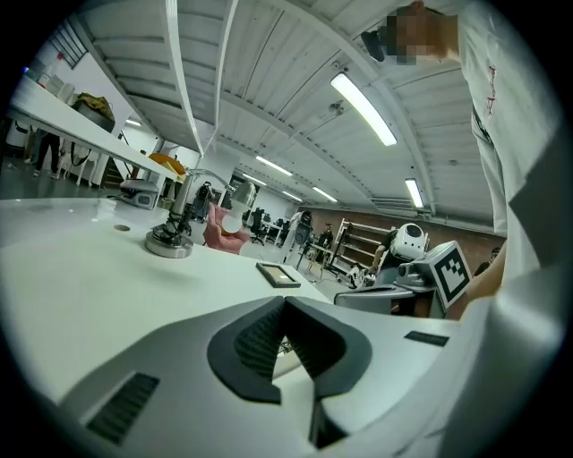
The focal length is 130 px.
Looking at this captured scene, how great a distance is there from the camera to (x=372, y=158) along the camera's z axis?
95.47 inches

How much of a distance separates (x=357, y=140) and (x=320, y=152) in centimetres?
89.7

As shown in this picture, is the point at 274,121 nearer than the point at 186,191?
No

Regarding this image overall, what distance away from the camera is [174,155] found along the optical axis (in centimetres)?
139.8

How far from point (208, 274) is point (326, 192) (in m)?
4.83

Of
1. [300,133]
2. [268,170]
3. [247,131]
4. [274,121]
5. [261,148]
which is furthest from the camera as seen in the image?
[268,170]

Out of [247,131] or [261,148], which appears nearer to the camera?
[247,131]

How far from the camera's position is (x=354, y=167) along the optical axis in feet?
10.00

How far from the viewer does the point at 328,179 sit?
4.21m

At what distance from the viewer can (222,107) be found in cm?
224.8

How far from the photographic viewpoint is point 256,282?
0.38 meters

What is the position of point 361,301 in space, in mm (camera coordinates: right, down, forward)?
(100, 99, 150)

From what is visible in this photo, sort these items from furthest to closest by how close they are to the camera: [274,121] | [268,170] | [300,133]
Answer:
[268,170] → [300,133] → [274,121]

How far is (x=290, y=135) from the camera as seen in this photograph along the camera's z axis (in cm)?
246.0

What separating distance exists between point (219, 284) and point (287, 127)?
3.04m

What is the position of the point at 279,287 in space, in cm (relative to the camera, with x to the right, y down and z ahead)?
(-1.5, 19.2, 40.2)

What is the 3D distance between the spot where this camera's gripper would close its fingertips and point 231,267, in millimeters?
358

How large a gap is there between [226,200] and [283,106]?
463.3 centimetres

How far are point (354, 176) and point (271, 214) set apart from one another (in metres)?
2.88

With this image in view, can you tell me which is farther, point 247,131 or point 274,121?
point 247,131

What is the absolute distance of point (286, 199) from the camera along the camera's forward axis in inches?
190.17

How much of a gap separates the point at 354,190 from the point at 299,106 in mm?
3269

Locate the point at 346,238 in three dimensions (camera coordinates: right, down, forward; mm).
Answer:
(2247, 425, 4605)

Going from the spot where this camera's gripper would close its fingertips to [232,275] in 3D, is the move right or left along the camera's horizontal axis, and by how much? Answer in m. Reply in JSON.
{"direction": "left", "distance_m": 0.158}

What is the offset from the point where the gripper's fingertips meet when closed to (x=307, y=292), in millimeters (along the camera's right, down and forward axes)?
(71, 172, 325)

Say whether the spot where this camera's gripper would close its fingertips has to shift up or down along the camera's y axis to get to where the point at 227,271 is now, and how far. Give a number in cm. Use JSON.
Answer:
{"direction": "down", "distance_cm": 8.1}

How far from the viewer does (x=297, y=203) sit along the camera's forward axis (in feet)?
16.39
